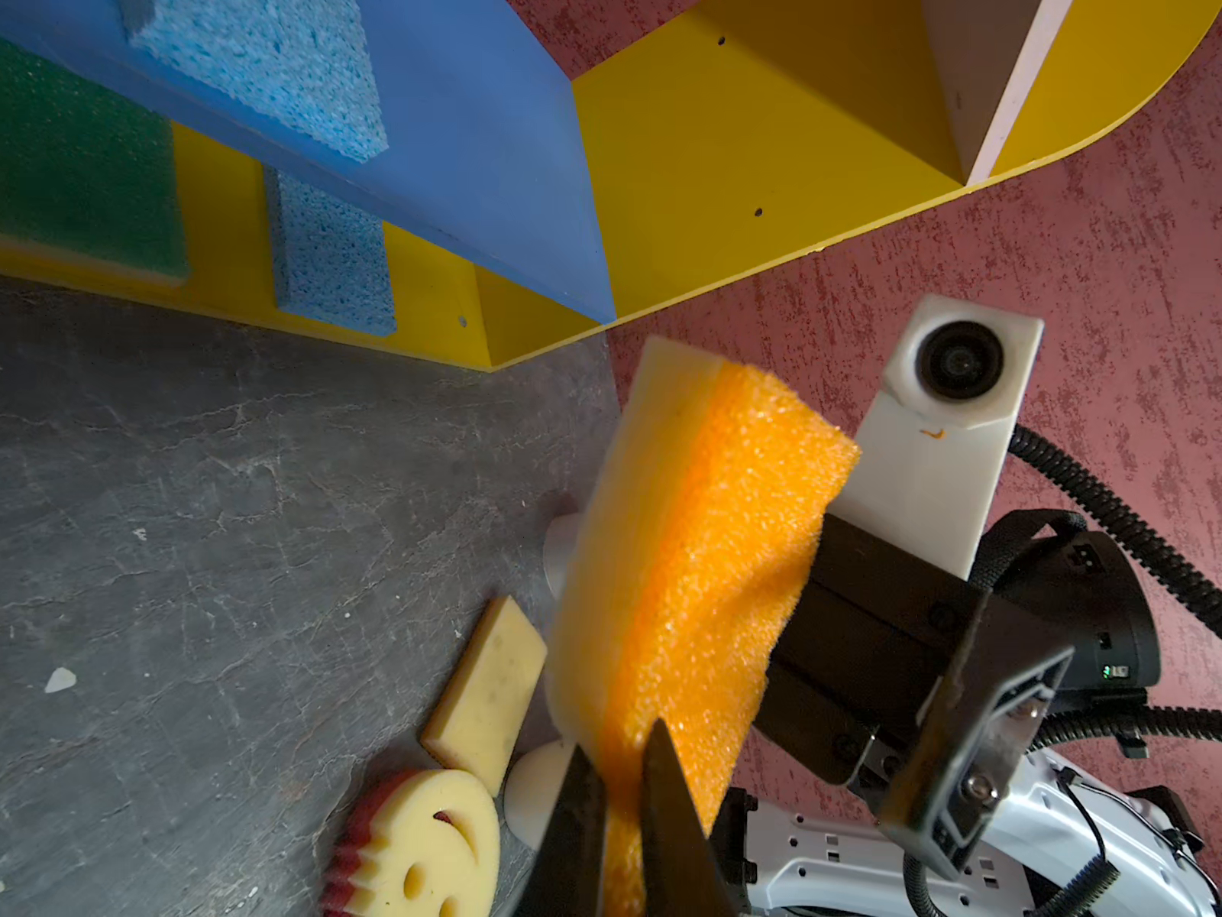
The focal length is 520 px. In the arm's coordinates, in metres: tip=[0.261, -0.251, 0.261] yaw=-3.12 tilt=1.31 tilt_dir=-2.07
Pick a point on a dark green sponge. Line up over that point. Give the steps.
Dark green sponge: pixel (65, 150)
Going straight down, the gripper lands at: (31, 771)
Error right in the picture ≈ -0.090 m (measured in the arm's xy plane; from this camera angle, the point appears right of the landing spot)
Error up in the picture ≈ 0.211 m
Picture right, in the arm's axes = (cos(yaw), sin(yaw)) = (cos(-3.12), sin(-3.12)) = (-1.000, -0.022)
Picture up, in the arm's axes = (-sin(yaw), cos(yaw)) = (0.022, -1.000)
Move = error right · picture right + error up · picture up = -0.090 · (-1.000, -0.022) + 0.211 · (0.022, -1.000) = (0.095, -0.209) m
Target = tip + move = (0.261, -0.251) + (0.095, -0.209) = (0.356, -0.460) m
Distance to move = √(0.095² + (-0.209)²) = 0.230 m
Already lined up (within 0.02 m)? 0.230 ≥ 0.02, so no
